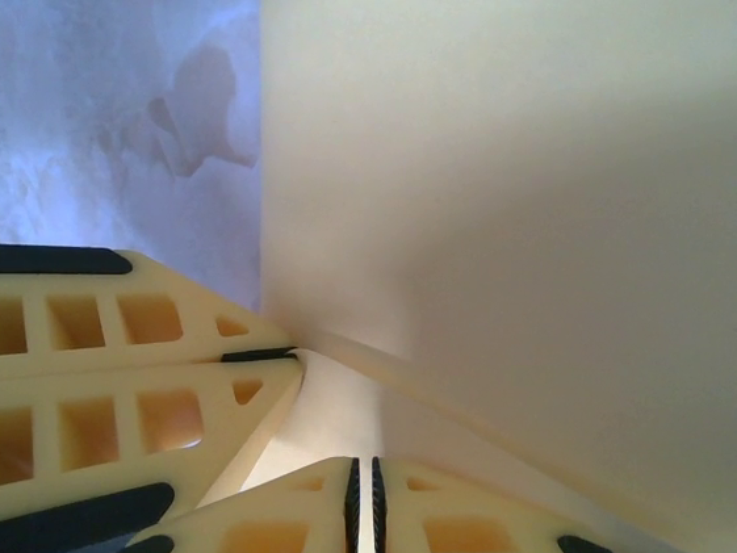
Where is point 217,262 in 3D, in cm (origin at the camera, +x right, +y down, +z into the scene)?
(-3.7, -0.3, 12.5)

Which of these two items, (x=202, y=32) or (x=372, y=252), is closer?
(x=372, y=252)

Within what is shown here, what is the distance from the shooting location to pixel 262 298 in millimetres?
116

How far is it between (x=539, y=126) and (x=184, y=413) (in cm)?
7.3

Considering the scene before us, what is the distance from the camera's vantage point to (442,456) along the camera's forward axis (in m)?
0.087

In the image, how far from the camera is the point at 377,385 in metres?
0.095

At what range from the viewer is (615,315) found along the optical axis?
2.54 inches

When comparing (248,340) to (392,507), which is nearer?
(392,507)

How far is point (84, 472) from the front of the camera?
2.78 inches

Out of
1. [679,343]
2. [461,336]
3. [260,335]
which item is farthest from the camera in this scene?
[260,335]

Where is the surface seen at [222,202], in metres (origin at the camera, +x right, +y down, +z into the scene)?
(-0.034, -0.017, 0.119)

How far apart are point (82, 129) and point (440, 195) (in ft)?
0.461

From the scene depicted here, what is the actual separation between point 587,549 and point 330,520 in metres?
0.032

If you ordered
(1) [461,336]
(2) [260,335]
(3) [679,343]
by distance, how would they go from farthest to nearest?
(2) [260,335], (1) [461,336], (3) [679,343]

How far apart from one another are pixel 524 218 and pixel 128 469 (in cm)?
6.7

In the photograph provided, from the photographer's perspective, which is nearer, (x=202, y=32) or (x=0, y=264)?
(x=0, y=264)

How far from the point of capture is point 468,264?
0.254ft

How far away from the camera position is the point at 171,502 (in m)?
0.074

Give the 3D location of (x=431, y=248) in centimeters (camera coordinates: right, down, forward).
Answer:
(1.0, -0.4, 8.2)

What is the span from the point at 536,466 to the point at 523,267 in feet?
0.098

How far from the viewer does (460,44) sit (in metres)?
0.072

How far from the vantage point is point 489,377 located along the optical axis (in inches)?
3.10

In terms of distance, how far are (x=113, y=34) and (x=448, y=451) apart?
13.7 cm
